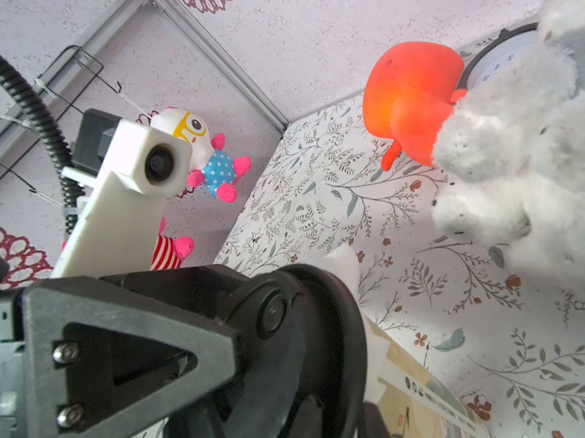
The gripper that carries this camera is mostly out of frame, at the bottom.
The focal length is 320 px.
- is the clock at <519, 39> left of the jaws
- nope
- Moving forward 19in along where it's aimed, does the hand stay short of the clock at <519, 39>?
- nope
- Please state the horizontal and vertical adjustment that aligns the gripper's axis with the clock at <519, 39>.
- 7.5in right; 4.4in up
